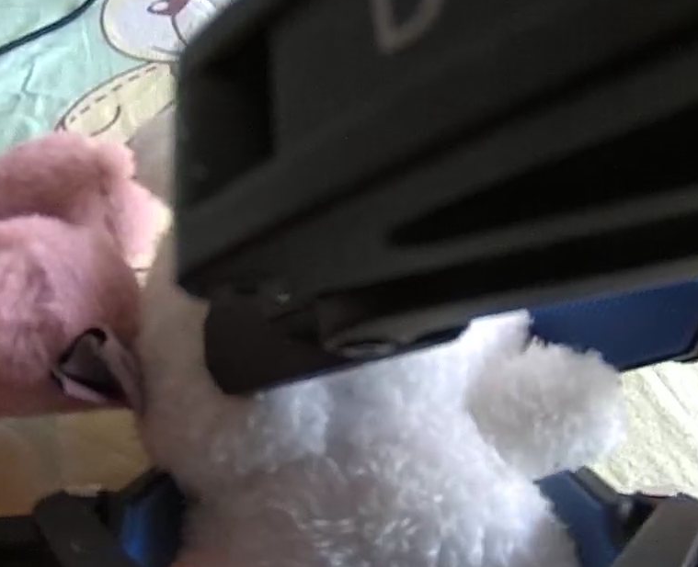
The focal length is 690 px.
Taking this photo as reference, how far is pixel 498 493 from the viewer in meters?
0.104

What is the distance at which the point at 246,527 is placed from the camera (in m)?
0.105

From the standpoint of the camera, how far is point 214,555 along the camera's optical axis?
0.108 meters

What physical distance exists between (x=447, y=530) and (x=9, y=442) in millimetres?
128

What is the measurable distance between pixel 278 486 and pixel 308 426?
1.1 cm

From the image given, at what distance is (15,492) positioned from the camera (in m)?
0.160

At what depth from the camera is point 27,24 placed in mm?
299

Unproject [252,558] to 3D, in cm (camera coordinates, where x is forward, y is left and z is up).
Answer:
(10.4, 1.6, -4.4)

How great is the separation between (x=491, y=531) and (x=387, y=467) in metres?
0.020

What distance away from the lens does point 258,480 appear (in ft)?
0.348

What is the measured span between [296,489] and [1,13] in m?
0.321

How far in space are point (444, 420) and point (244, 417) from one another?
3.2 centimetres

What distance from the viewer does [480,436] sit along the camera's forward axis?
0.110 meters

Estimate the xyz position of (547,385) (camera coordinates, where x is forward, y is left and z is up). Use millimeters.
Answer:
(113, -34, -17)

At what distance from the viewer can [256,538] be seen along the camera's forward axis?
0.104 meters

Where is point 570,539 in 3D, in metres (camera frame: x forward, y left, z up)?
(0.106, -0.037, -0.043)

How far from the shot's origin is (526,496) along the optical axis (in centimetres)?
10.6
